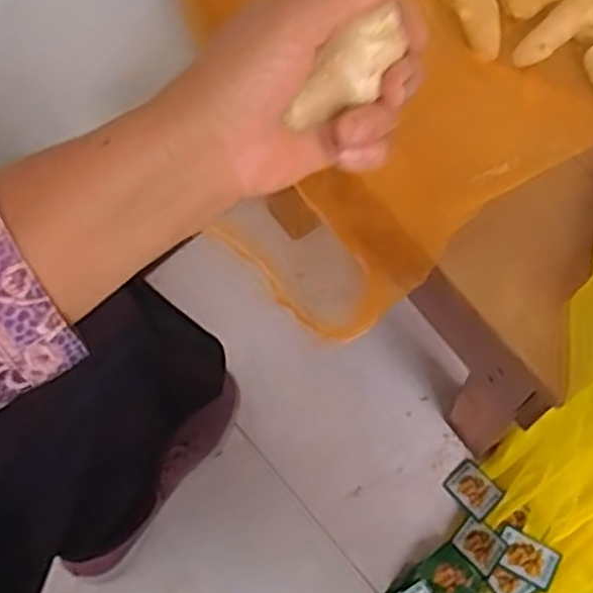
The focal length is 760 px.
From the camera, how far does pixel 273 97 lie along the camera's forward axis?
1.037 ft

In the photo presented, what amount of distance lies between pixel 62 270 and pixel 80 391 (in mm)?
109

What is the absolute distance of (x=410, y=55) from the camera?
1.071ft

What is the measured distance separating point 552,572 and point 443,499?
0.125 m

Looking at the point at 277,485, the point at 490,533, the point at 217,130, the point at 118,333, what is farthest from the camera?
the point at 277,485

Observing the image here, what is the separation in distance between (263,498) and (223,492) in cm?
4.2

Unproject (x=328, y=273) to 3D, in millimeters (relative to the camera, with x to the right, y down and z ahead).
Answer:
(39, -28, 902)

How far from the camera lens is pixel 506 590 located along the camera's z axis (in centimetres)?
73.4

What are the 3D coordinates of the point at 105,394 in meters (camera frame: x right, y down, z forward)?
(-0.105, 0.054, 0.437)

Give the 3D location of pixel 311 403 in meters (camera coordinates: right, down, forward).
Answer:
(0.018, 0.117, 0.849)

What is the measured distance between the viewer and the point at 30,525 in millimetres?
420

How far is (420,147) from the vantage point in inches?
18.50

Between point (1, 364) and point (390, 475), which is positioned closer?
point (1, 364)

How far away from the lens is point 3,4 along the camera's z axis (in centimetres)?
54.2

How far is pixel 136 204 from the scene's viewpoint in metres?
0.323

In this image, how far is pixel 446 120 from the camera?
47.7 cm

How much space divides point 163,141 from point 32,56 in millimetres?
324

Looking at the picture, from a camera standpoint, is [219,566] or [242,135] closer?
[242,135]

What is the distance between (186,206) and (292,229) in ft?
1.912

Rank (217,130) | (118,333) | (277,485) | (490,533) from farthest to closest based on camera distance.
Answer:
1. (277,485)
2. (490,533)
3. (118,333)
4. (217,130)

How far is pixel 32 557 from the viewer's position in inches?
17.08

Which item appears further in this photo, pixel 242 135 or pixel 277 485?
pixel 277 485

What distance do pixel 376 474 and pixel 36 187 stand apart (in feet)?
1.910
